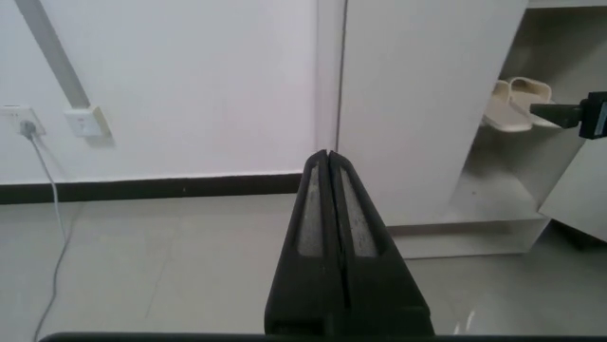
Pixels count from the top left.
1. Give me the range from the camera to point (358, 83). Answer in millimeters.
385 millimeters
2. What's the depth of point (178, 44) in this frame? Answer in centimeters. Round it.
56 centimeters
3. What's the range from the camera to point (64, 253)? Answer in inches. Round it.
26 inches
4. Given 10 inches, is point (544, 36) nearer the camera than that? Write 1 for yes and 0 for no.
0
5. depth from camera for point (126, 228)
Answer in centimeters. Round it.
70 centimeters
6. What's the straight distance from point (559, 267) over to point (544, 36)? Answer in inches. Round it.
18 inches
